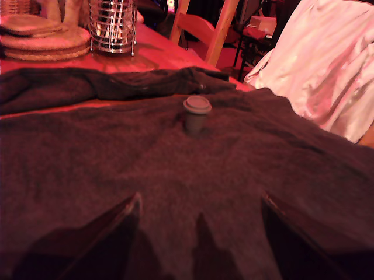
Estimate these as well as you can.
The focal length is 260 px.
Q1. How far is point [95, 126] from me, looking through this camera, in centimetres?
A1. about 32.2 centimetres

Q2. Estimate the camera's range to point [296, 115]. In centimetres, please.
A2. about 41.0 centimetres

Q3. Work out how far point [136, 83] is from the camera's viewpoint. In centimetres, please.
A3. about 37.8 centimetres

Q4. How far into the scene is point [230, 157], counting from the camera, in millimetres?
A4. about 304 millimetres

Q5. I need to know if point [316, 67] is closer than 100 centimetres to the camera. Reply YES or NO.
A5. YES

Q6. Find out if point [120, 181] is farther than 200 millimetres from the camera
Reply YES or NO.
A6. YES

